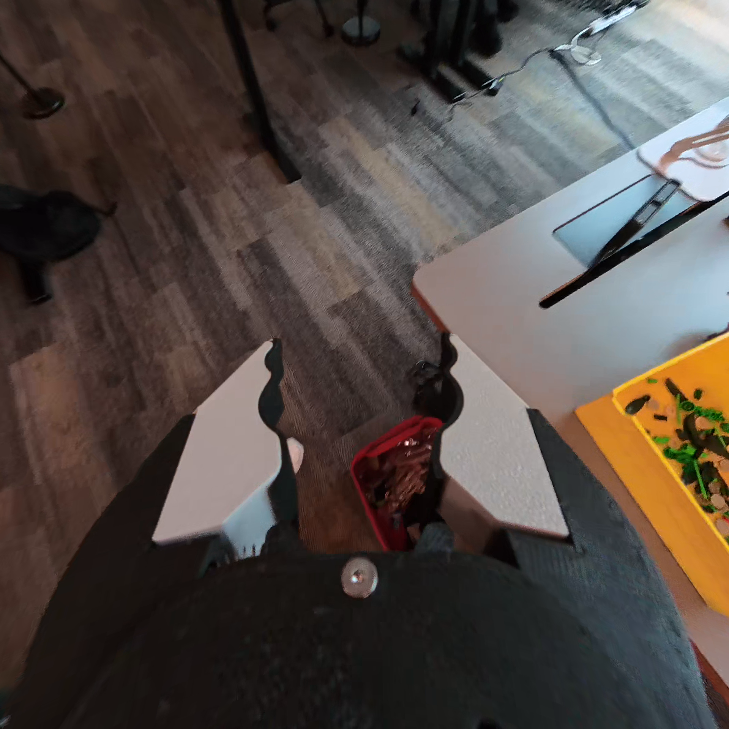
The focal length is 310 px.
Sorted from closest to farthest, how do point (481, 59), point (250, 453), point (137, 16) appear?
point (250, 453) → point (481, 59) → point (137, 16)

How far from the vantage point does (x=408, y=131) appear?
5.401 feet

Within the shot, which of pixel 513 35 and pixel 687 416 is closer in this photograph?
pixel 687 416

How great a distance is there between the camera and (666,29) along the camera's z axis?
1.821 m

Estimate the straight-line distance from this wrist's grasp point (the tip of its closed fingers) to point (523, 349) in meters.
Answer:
0.421

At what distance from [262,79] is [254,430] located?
2.513 meters

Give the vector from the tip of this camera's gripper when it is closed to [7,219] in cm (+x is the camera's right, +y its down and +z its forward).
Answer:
(-147.3, -58.7, 111.1)

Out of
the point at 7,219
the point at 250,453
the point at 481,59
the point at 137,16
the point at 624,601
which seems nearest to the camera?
the point at 624,601

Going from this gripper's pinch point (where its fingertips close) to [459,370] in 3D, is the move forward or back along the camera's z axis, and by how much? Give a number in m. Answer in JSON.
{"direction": "back", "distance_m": 0.046}

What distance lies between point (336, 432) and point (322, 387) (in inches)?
7.30

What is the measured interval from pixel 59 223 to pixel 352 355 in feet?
4.697

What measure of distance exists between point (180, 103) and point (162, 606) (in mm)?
2562

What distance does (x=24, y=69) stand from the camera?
76.29 inches

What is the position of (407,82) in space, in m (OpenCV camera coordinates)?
(0.252, -1.633, 1.771)

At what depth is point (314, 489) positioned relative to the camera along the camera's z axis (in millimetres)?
1093

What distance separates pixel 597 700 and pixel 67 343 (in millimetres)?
1830

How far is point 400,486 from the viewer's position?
3.155 feet

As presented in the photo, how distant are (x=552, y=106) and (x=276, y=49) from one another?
1687 millimetres

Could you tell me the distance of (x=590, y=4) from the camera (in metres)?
1.924

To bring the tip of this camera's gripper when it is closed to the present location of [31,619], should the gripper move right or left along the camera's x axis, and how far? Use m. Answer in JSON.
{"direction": "left", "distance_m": 1.077}

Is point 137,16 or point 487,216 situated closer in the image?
point 487,216

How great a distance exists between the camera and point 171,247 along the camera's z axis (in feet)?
4.790

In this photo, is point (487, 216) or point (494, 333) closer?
point (494, 333)

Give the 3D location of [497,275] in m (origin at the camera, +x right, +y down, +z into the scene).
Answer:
(0.232, -0.156, 0.533)

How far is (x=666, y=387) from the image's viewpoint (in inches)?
17.92

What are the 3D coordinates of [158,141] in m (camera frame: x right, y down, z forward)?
(-1.143, -1.234, 1.695)

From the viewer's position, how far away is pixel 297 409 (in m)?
1.190
